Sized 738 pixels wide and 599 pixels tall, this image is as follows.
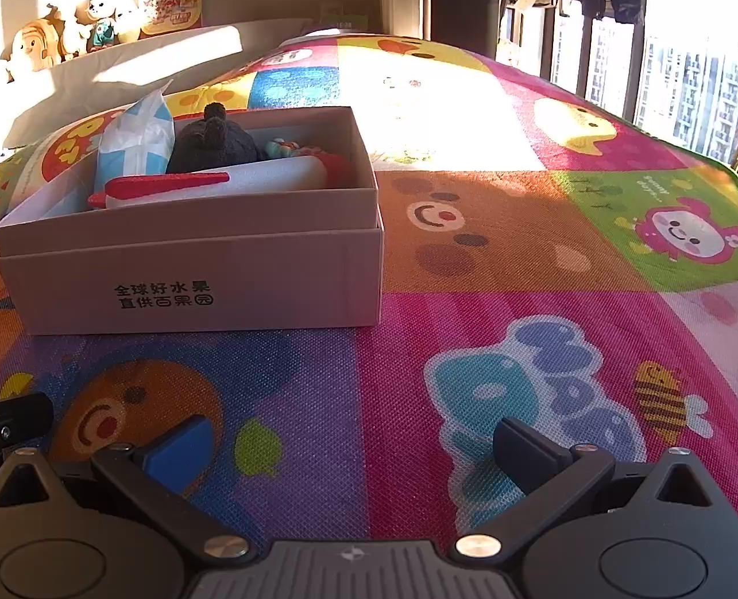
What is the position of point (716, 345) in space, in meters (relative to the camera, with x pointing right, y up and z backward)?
(0.206, -0.024, -0.190)

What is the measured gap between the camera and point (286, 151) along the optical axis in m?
0.29

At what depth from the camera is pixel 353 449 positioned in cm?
14.6

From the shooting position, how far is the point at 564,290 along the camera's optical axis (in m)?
0.23

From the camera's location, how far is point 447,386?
172 millimetres

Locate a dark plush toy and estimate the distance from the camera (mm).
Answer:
[213, 144], 251 mm

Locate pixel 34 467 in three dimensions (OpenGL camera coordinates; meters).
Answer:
(-0.066, -0.033, -0.061)

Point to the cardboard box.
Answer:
(209, 276)

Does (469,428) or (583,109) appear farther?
(583,109)

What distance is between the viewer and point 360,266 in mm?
181

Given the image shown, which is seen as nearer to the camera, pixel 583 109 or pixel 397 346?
pixel 397 346

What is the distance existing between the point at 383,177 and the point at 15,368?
31.3cm

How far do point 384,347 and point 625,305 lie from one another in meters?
0.15

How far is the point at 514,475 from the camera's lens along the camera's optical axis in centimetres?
11.4

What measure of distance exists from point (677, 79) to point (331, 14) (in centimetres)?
216.7

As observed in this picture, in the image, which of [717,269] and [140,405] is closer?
[140,405]

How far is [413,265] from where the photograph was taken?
248 mm

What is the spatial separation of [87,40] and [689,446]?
194.3cm

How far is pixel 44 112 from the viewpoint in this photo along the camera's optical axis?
1138 millimetres
